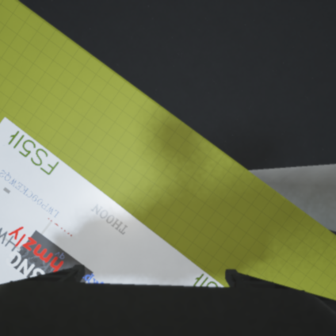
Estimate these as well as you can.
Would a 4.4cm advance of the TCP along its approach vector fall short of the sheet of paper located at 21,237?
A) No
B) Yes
A)
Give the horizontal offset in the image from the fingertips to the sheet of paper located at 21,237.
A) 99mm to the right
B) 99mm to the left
B)
